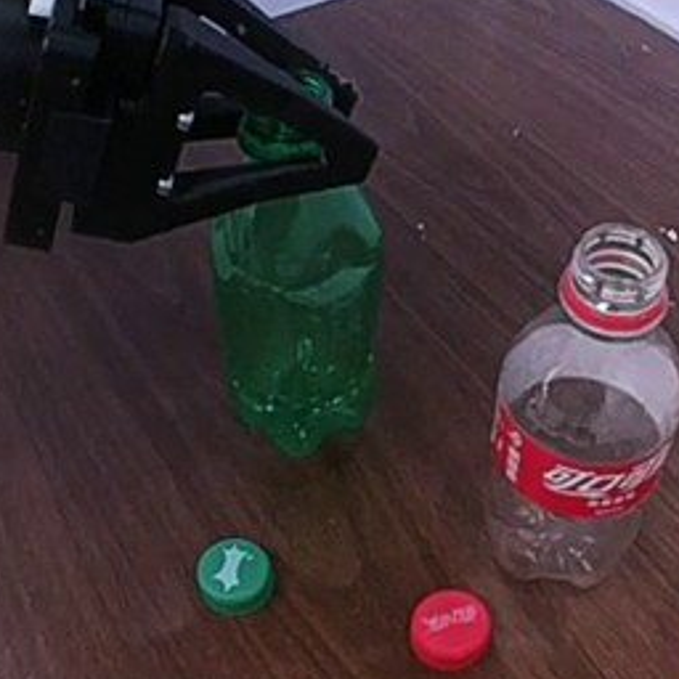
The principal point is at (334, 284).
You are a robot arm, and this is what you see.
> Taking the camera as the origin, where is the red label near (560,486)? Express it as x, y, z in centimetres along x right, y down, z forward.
(7.2, 6.4, 27.6)
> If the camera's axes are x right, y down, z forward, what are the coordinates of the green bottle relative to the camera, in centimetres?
(-1.1, -0.7, 29.2)
